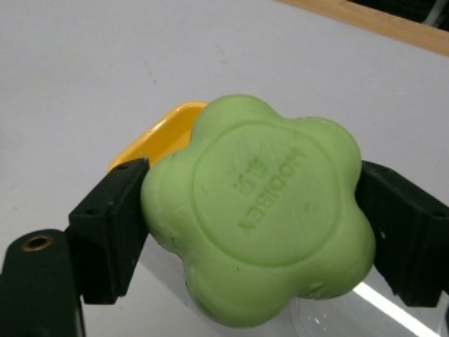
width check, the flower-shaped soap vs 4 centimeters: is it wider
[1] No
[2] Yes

2

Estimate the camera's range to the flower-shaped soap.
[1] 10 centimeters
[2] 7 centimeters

2

